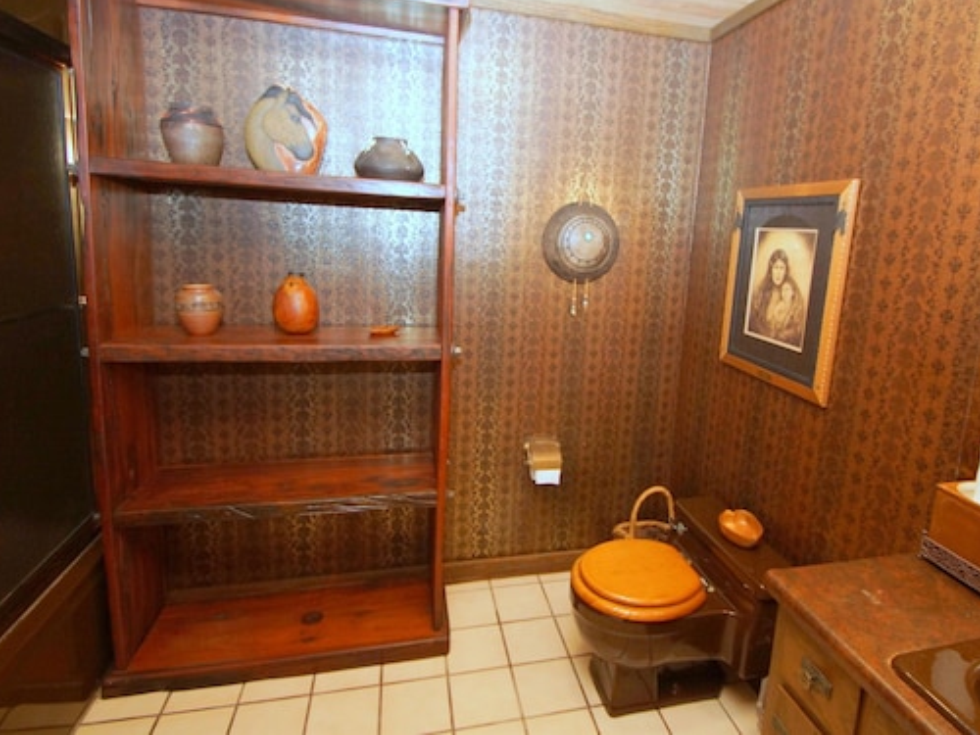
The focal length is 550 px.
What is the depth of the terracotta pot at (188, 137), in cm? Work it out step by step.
Opposite edges: (160, 133), (224, 133)
Actual size ≈ 19.5 cm
Apparent size = 224 − 160 = 64 px
Depth = focal length × actual size / apparent size = 550 × 19.5 / 64 = 167.6 cm
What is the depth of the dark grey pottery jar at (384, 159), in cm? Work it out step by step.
Opposite edges: (353, 163), (424, 168)
Actual size ≈ 23.3 cm
Apparent size = √((424 − 353)² + (168 − 163)²) = 71 px
Depth = focal length × actual size / apparent size = 550 × 23.3 / 71 = 180.5 cm
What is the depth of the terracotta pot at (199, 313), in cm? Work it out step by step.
Opposite edges: (199, 283), (199, 336)
Actual size ≈ 17.3 cm
Apparent size = 336 − 283 = 53 px
Depth = focal length × actual size / apparent size = 550 × 17.3 / 53 = 179.5 cm
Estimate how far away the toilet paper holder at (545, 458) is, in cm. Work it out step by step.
Opposite edges: (543, 435), (543, 486)
Actual size ≈ 20.7 cm
Apparent size = 486 − 435 = 51 px
Depth = focal length × actual size / apparent size = 550 × 20.7 / 51 = 223.2 cm
